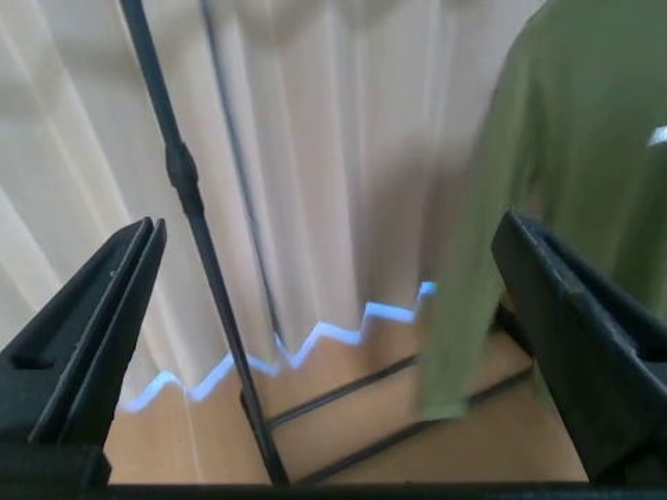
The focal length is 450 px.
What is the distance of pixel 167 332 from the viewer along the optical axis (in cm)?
102.2

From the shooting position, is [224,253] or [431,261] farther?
[431,261]

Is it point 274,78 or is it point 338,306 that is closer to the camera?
point 274,78

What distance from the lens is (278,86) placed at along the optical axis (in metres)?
0.813

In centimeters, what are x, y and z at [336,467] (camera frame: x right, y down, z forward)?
(0.5, 49.9, 103.0)

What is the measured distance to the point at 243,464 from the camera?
104.3cm

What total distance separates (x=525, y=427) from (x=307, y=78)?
36.73 inches

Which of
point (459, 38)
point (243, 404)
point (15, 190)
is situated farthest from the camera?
point (243, 404)

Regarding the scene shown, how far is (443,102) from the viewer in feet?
3.167

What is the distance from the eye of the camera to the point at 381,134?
3.105 feet

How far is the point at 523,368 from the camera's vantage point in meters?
1.212

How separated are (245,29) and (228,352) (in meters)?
0.839

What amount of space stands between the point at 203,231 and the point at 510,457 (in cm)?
89.2

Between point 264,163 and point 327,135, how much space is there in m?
0.137

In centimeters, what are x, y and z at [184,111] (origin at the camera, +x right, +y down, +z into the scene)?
(-25.7, -23.7, 75.0)

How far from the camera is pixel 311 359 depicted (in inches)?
49.24

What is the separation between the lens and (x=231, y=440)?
1.084m

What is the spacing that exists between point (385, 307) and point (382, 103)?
2.086ft

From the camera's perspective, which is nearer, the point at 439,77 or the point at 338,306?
the point at 439,77

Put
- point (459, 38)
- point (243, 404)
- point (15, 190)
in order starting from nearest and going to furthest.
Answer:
point (15, 190) < point (459, 38) < point (243, 404)

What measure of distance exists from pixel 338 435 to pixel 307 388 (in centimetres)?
15.2

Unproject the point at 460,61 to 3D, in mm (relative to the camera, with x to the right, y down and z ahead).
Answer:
(251, -376, 920)

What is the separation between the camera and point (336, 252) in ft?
3.575
